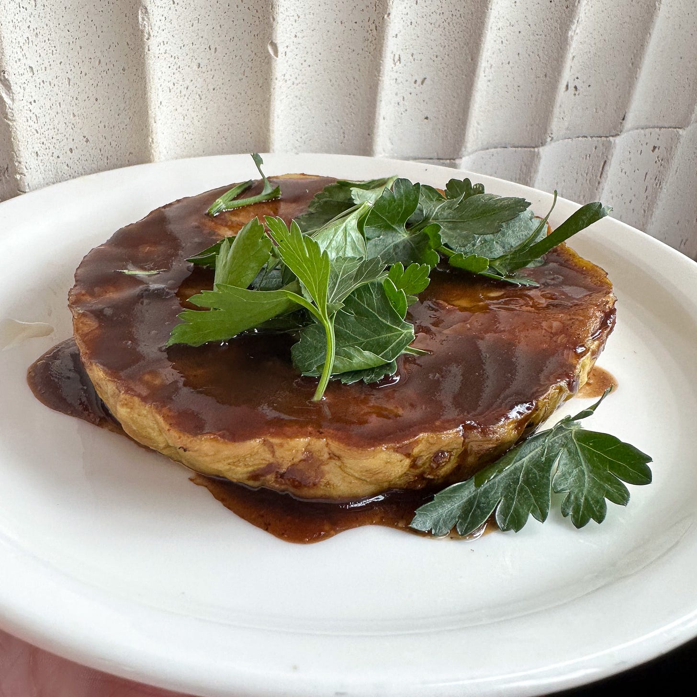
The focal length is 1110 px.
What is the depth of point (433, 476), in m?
0.253
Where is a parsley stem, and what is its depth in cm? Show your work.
Location: (327, 358)
Edges: (319, 400), (332, 316)
Size in pixels = √((332 − 319)² + (400 − 316)²) = 85 px
Actual size ≈ 1.9 cm
Depth = focal length × actual size ÷ size in pixels = 1110 × 1.9 ÷ 85 = 24.8 cm
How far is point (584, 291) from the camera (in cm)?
29.1
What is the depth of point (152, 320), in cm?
27.2
